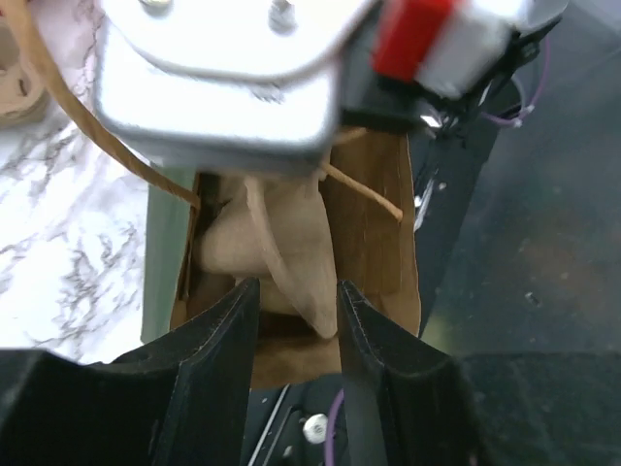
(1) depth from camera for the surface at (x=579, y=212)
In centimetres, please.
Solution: Its depth is about 56.0 centimetres.
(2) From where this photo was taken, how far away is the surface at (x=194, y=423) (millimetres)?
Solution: Close to 65 millimetres.
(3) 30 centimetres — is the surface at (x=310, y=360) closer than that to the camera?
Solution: yes
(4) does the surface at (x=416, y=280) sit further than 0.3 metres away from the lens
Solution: no
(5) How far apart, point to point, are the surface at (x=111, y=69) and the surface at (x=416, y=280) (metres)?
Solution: Estimated: 0.168 metres.
